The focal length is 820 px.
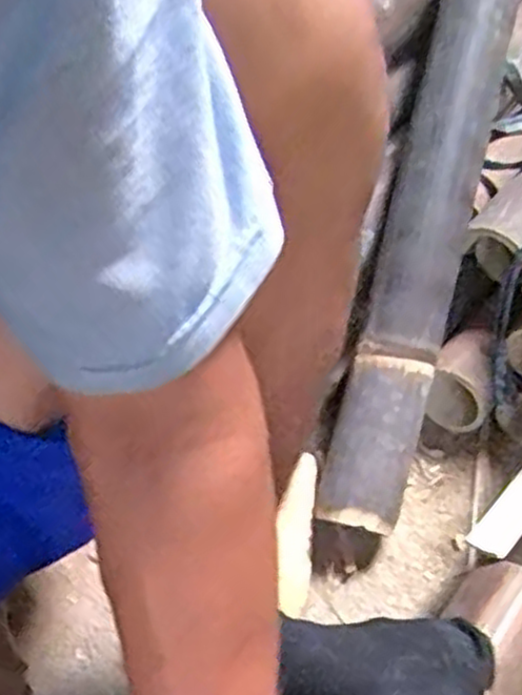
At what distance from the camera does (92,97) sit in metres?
0.229

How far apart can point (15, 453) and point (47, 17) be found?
9.29 inches

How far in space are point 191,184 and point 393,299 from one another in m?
0.415

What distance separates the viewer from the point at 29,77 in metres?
0.220

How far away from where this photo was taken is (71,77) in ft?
0.731

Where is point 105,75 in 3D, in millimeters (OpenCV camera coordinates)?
(-40, -70, 227)

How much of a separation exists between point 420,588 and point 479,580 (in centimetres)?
8.8

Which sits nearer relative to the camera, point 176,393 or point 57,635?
point 176,393

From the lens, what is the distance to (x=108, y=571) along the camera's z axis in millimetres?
352

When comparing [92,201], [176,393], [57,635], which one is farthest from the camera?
[57,635]

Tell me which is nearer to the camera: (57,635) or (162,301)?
(162,301)

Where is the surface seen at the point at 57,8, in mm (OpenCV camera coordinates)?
(-49, -80, 212)

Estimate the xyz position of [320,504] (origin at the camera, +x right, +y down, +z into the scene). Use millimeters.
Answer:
(47, 125, 635)

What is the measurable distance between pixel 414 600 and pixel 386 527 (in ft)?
0.216

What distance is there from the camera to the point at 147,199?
0.257 meters

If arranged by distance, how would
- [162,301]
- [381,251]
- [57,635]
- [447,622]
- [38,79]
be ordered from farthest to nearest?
[381,251] > [57,635] > [447,622] > [162,301] > [38,79]

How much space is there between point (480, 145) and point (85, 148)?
0.577m

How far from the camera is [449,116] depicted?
72.2cm

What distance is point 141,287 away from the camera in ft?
0.876

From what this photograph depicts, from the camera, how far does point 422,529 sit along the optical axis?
67.6 centimetres

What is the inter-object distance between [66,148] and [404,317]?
1.500 ft

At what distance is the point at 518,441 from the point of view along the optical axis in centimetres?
71.7
